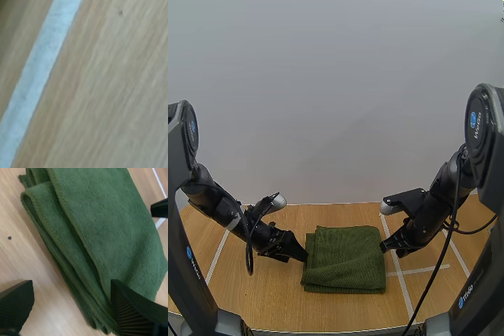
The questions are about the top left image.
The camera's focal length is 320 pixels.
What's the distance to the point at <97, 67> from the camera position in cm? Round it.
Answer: 15 cm.
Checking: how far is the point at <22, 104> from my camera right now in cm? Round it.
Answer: 14 cm.
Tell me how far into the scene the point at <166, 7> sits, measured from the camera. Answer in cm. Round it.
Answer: 15 cm.
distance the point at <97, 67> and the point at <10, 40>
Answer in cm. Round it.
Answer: 4 cm.
